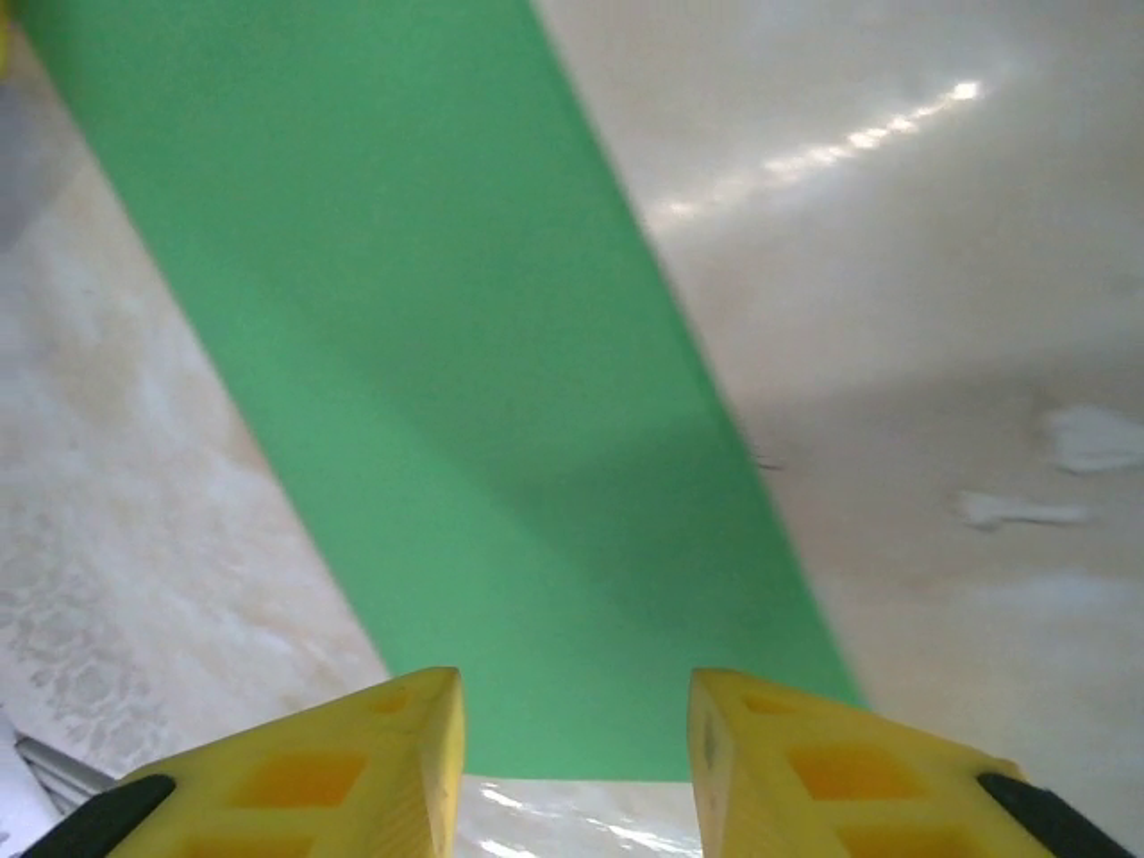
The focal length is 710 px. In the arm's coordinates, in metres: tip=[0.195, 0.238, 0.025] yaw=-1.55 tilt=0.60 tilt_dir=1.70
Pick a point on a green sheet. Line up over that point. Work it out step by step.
Green sheet: at (370, 195)
Where the gripper would land: (639, 625)
Gap right in the image: about -0.046 m
Gap up in the image: about 0.058 m
Image right, in the arm's axes = (cos(yaw), sin(yaw)) = (cos(-1.55), sin(-1.55)) = (0.021, -1.000)
Image up, in the arm's axes = (-sin(yaw), cos(yaw)) = (1.000, 0.021)
Move = gap right * image right + gap up * image up = -0.046 * (0.021, -1.000) + 0.058 * (1.000, 0.021) = (0.057, 0.047) m
New position = tip + move = (0.195, 0.238) + (0.057, 0.047) = (0.252, 0.285) m
Length of the move = sqrt(0.057^2 + 0.047^2) = 0.074 m
Lined up before the move (within 0.02 m)? 0.074 >= 0.02, so no
